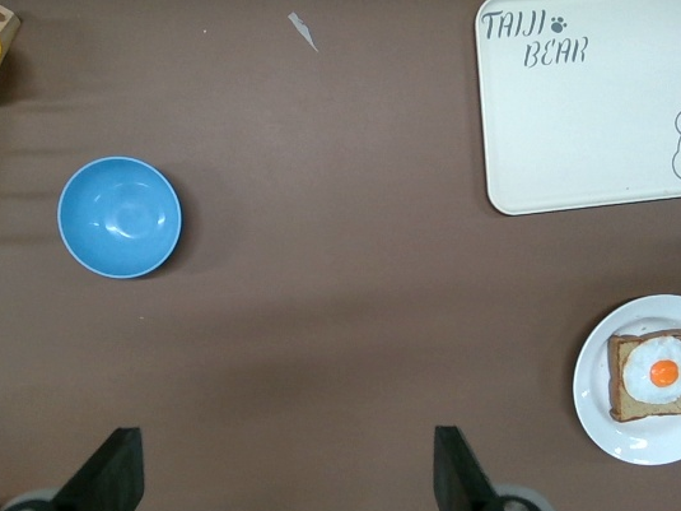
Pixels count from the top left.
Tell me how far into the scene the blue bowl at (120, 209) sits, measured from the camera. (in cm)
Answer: 57.5 centimeters
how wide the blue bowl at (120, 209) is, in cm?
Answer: 13.3 centimeters
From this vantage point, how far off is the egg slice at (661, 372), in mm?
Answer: 602 millimeters
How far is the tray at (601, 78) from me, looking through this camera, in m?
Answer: 0.605 meters
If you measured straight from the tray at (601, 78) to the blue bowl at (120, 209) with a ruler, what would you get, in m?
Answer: 0.605 meters
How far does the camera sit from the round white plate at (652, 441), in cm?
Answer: 63.1 centimeters
